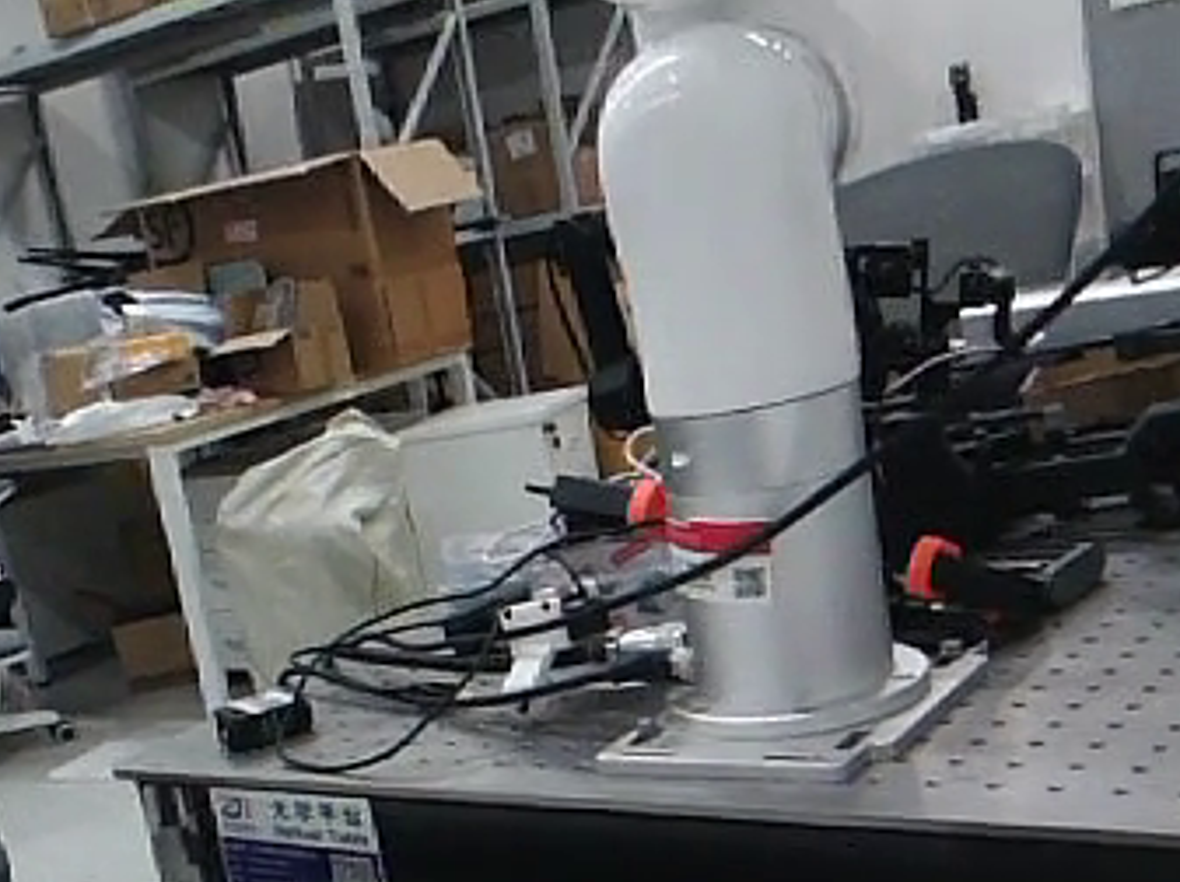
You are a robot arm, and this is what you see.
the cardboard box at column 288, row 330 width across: 30 cm
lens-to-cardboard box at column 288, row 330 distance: 368 cm
